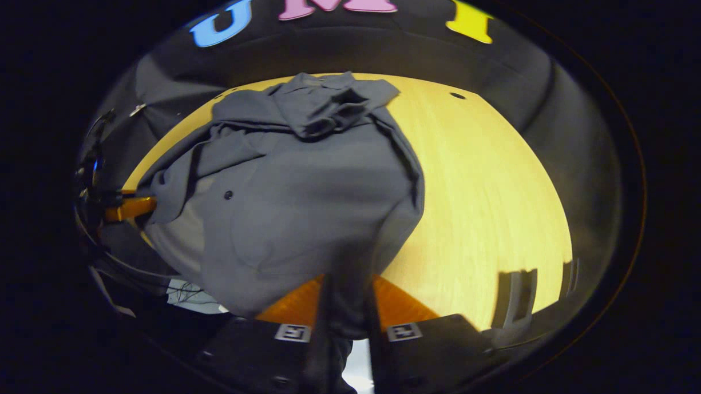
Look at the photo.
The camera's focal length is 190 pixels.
- How far off is point (351, 159) from whoever took this picture? (in mm) Return JSON.
- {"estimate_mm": 214}
- how far apart point (331, 194) and point (335, 235)
(in mm) Return JSON.
- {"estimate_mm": 49}
- What's the depth of point (237, 274) in this frame? (in mm) Return JSON.
- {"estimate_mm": 129}
- How far from the camera would you say point (335, 235) is? (in mm) Return JSON.
- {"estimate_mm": 158}
- Between point (369, 71) and point (328, 193), what's closest to the camera? Return JSON.
- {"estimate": "point (328, 193)"}
- Work out how far point (380, 176) is from the camera's viewpoint. (in mm) Return JSON.
- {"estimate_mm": 199}
